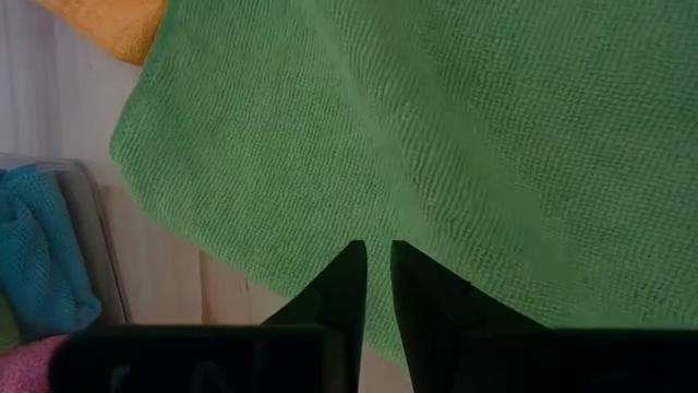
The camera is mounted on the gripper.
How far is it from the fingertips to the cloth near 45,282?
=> Approx. 20.4 centimetres.
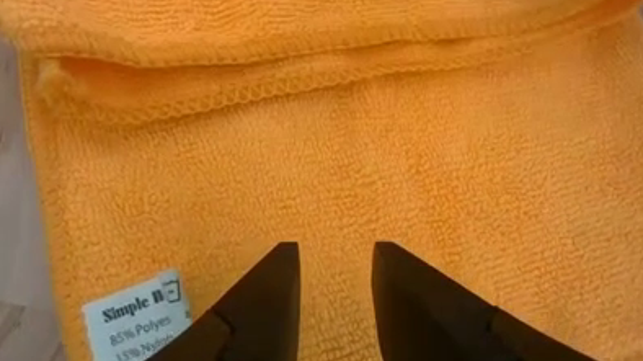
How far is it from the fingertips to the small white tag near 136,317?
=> Approx. 4.8 centimetres.
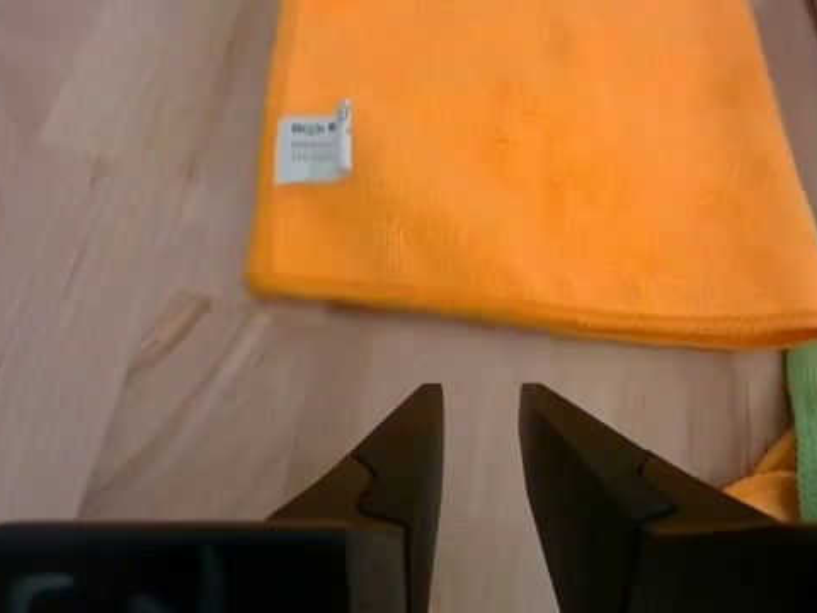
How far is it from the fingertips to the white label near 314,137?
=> Approx. 10.5 centimetres.
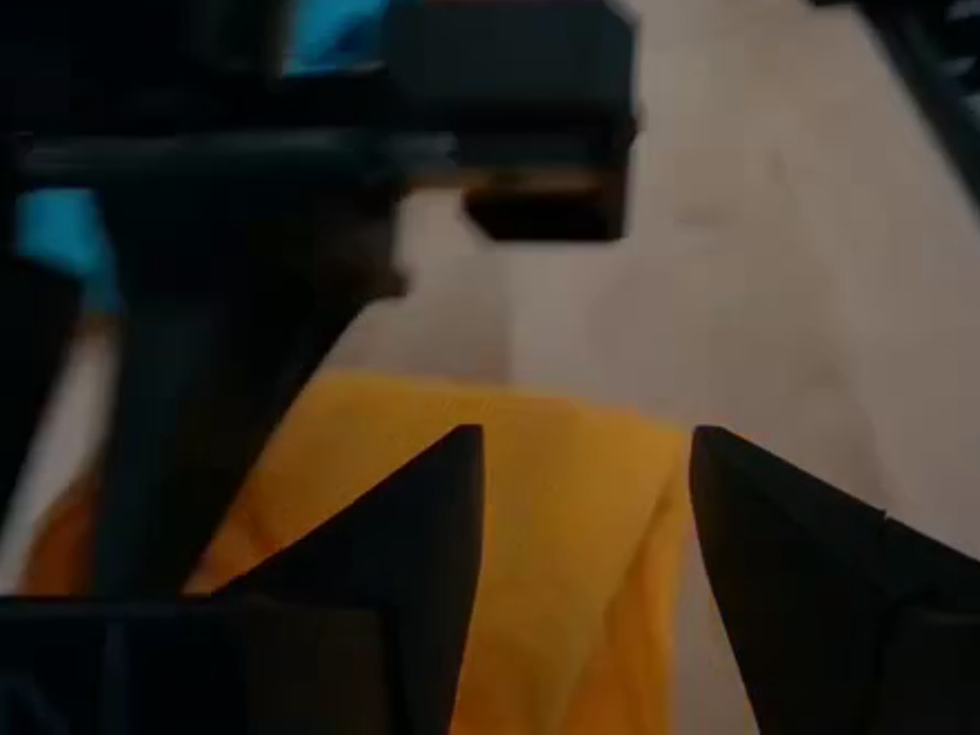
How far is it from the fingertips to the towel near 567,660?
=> Approx. 6.4 centimetres.
